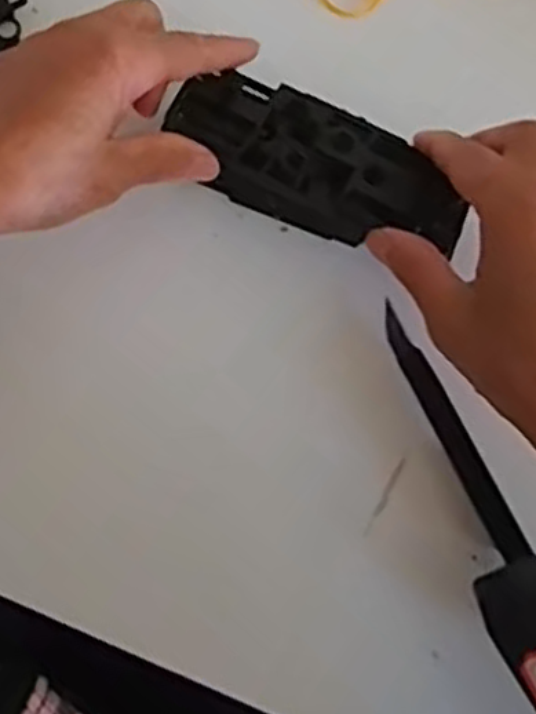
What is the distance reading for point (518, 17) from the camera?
0.427 m

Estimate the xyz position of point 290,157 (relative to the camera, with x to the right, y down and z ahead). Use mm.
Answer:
(9, -82, 369)

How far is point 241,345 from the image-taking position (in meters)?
0.418

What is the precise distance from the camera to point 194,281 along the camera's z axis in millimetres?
413

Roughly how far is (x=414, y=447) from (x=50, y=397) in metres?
0.160

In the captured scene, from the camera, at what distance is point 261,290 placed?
1.350 feet

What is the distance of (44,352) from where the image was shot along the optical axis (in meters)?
0.412

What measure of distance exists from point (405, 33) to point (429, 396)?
166mm

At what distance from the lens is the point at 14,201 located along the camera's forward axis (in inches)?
11.55

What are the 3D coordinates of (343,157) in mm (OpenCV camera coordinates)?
(30, -81, 369)

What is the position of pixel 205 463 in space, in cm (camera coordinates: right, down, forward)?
(-2.9, 4.7, 42.3)

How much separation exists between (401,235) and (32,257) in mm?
163

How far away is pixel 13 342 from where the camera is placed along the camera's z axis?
40.7 centimetres

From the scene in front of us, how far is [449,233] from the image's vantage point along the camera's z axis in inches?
14.35

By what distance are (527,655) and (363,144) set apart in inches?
7.45

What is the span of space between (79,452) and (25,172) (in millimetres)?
167

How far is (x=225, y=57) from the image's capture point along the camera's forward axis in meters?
0.350

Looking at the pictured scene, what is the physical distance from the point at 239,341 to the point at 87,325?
70 mm
